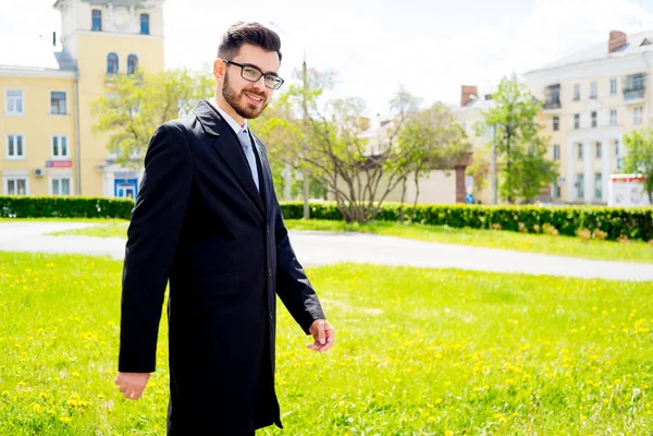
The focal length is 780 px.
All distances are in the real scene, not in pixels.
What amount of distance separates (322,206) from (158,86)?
9900mm

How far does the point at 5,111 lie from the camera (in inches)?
1864

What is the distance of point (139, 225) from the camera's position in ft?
8.99

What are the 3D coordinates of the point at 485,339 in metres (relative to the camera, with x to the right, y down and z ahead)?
(1.57, 1.19, 7.64)

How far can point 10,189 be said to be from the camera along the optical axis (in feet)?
156

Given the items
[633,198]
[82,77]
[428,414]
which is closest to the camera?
[428,414]

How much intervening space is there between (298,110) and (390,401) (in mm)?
23212

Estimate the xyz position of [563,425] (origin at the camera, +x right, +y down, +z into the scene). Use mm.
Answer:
(1574, 1378, 5164)

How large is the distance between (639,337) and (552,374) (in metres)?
2.16

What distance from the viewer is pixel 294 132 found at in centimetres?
2788

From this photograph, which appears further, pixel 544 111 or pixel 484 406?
pixel 544 111

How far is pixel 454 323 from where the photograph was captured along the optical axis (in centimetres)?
847

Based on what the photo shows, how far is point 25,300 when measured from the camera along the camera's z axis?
8.47 m

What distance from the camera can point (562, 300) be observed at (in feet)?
33.6

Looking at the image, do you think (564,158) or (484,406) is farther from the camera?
(564,158)

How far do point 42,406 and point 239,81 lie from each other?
2.99 metres

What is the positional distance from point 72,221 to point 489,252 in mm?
18912

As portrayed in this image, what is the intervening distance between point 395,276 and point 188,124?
9.53 meters

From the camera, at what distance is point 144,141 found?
121ft

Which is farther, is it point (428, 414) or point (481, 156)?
point (481, 156)

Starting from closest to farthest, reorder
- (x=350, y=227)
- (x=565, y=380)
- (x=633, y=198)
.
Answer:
(x=565, y=380), (x=350, y=227), (x=633, y=198)

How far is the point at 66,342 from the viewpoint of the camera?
6.73m

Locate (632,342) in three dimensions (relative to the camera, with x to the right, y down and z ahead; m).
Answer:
(3.03, 1.23, 7.68)
